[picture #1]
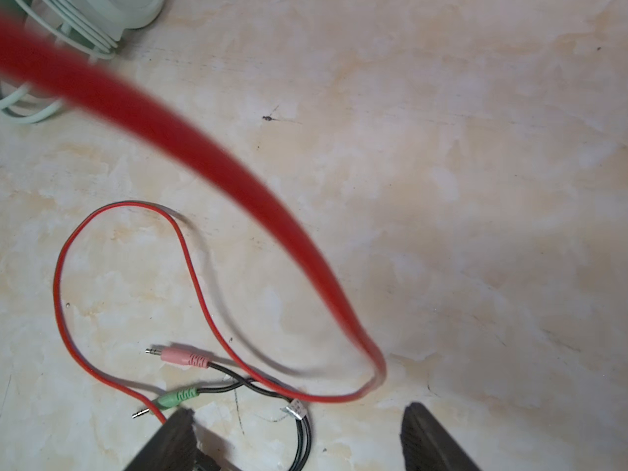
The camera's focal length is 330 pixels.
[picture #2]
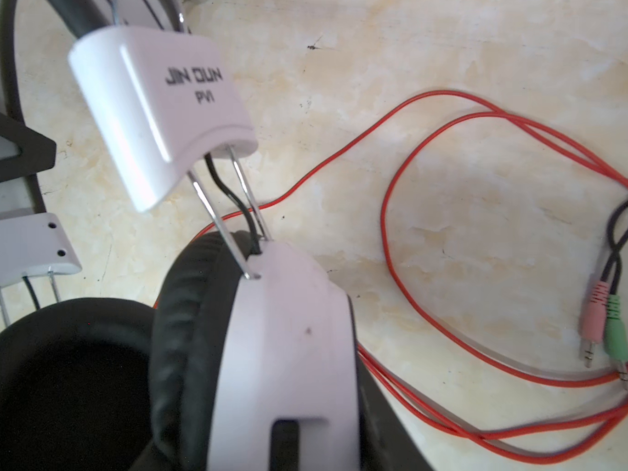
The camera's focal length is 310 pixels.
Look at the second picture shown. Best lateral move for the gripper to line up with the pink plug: right.
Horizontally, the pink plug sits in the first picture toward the left.
